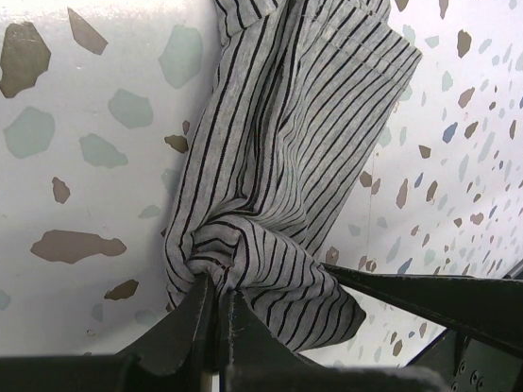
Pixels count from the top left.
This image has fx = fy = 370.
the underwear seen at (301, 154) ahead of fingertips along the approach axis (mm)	51
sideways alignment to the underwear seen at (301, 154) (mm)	35 to the right
